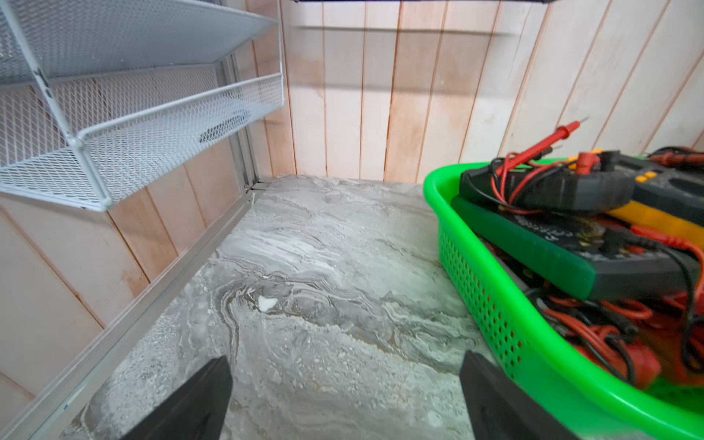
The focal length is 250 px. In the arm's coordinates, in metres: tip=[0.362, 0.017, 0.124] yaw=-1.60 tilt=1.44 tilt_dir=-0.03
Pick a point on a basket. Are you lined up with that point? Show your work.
Basket: pixel (631, 414)
Where the gripper would land if lowered straight down: below the image
Gap right in the image ≈ 0.120 m
Gap up in the image ≈ -0.006 m, ignoring height (the point only appears above the landing spot because of the viewpoint)
Image right, in the arm's axes = (cos(yaw), sin(yaw)) = (cos(-1.60), sin(-1.60)) = (-0.029, -1.000)
Image up, in the arm's axes = (-sin(yaw), cos(yaw)) = (1.000, -0.029)
Move = gap right × image right + gap up × image up = 0.120 × (-0.029, -1.000) + (-0.006) × (1.000, -0.029) = (-0.009, -0.120) m
Target = tip + move = (0.362, 0.017) + (-0.009, -0.120) = (0.353, -0.103) m
Distance to move = √((-0.009)² + (-0.120)²) = 0.120 m
Lined up (within 0.02 m)? 0.120 ≥ 0.02, so no
